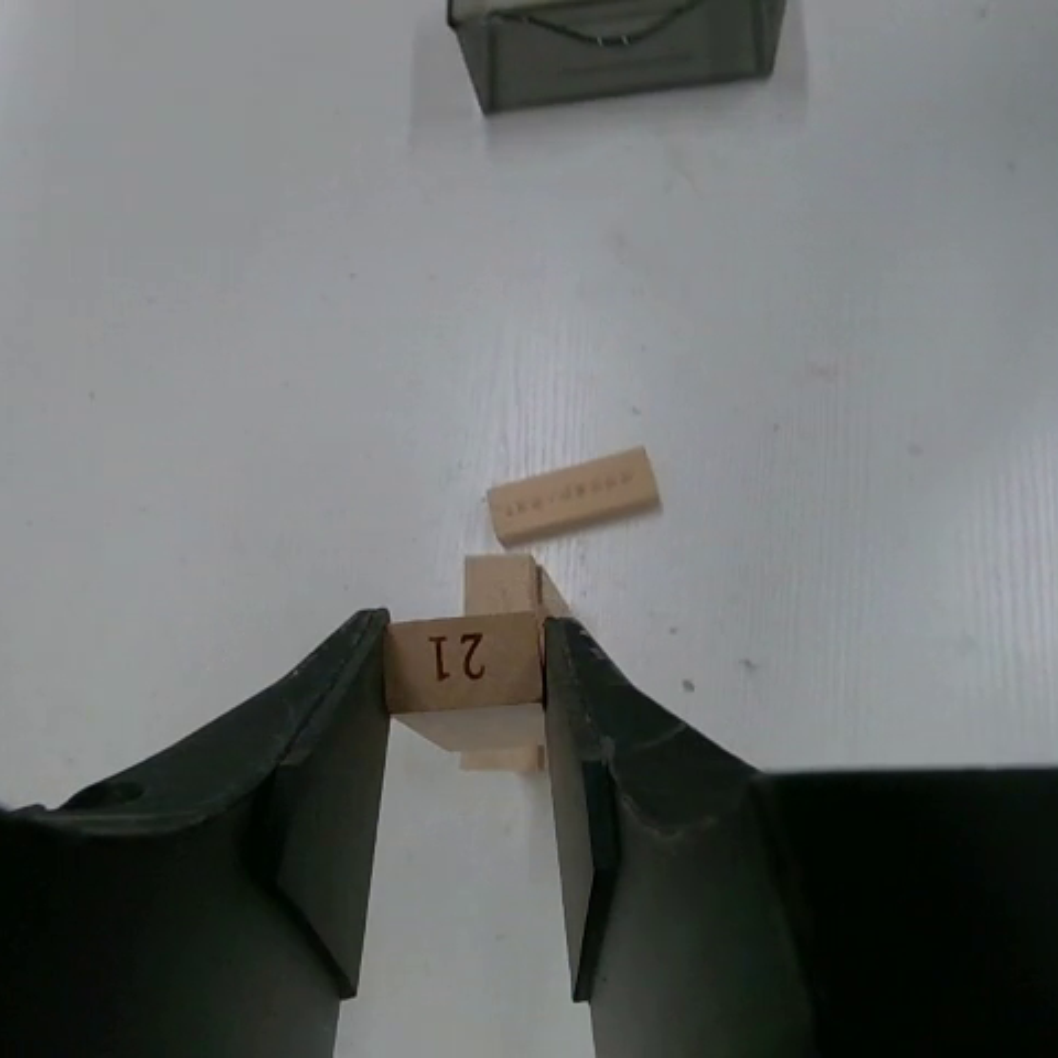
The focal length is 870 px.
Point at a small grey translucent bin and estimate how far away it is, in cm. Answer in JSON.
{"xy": [532, 54], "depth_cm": 42.8}
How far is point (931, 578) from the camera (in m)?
0.362
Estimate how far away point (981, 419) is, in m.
0.374
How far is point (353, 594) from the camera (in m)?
0.409
